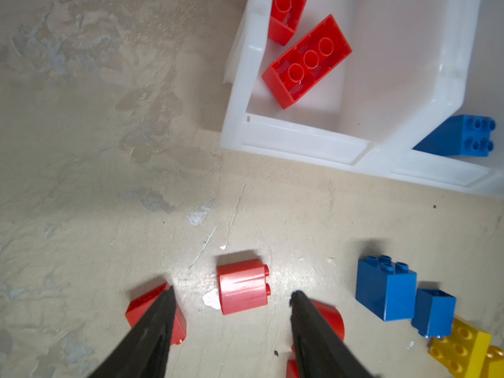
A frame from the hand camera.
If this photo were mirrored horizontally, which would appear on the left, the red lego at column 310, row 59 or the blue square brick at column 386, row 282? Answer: the blue square brick
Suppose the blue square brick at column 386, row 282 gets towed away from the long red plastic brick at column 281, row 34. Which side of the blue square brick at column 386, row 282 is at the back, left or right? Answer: left
